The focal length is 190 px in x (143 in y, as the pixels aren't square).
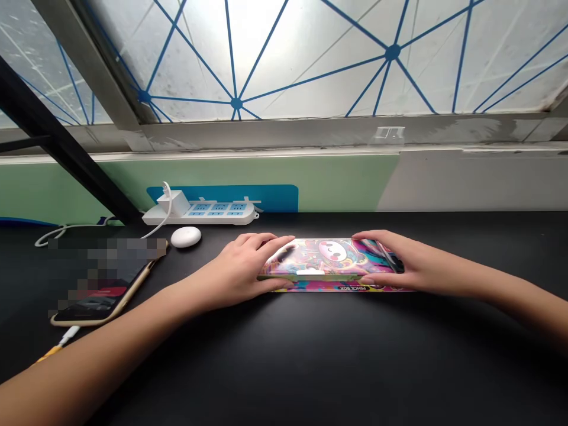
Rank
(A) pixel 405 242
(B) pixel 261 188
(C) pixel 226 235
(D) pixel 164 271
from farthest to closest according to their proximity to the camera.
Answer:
(B) pixel 261 188, (C) pixel 226 235, (D) pixel 164 271, (A) pixel 405 242

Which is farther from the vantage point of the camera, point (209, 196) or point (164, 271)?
point (209, 196)

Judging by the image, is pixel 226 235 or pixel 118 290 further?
pixel 226 235

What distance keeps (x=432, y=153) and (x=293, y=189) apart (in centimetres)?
27.2

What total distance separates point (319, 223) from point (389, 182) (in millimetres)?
187

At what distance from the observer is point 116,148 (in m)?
0.448

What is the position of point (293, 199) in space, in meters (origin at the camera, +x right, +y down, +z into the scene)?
(0.023, -0.041, 0.429)

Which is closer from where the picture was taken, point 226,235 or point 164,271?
point 164,271

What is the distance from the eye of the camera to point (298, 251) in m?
0.287

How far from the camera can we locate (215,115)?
365 millimetres

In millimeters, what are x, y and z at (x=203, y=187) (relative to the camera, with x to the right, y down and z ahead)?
(-183, -75, 417)

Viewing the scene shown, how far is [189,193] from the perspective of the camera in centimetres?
42.4

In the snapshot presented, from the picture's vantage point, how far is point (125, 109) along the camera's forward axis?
341 mm

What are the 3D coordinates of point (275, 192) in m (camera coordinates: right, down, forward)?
(-0.019, -0.061, 0.422)

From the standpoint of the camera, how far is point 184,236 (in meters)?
0.340

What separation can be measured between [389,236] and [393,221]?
0.188 metres

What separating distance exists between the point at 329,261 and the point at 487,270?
165 mm

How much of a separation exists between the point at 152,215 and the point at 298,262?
1.097ft

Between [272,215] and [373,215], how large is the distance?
0.238 meters

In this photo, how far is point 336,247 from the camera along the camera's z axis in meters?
0.293

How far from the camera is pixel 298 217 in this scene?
0.456m

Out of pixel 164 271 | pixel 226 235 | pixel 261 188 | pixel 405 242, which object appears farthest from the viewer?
pixel 261 188

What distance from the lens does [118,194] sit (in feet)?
1.308
